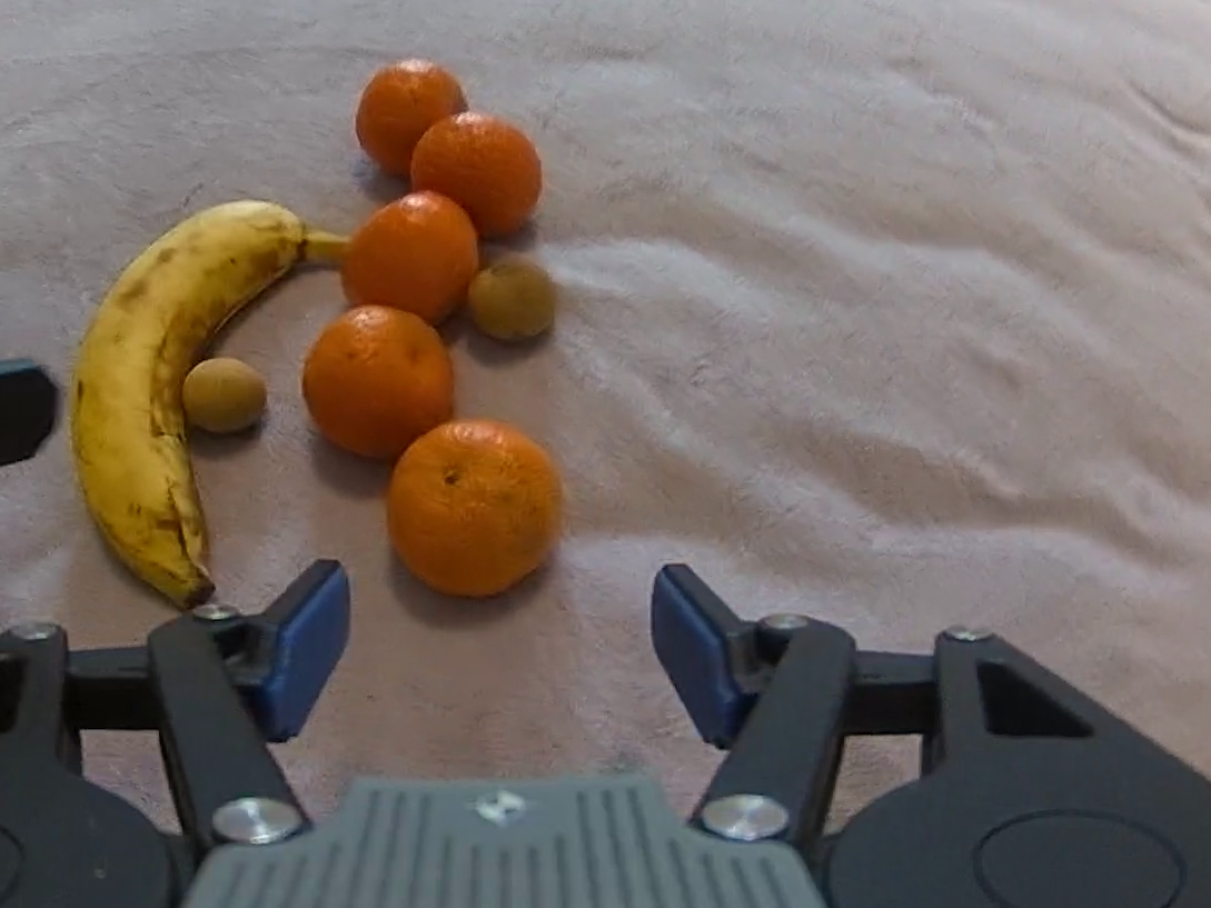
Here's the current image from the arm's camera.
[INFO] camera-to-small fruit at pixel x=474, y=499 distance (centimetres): 21.3
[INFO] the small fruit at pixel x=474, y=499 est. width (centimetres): 4.6
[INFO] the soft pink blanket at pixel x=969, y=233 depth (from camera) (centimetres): 29.0
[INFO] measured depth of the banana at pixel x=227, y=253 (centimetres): 27.6
